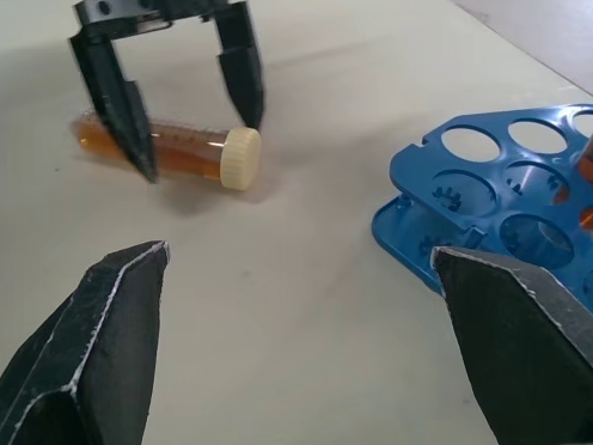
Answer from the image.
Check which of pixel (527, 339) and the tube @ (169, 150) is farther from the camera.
tube @ (169, 150)
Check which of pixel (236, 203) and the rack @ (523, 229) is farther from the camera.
pixel (236, 203)
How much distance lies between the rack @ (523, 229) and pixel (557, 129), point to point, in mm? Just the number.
66
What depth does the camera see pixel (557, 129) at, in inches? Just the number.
9.5
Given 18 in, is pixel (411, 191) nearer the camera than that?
Yes.
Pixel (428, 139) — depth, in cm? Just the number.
23.3
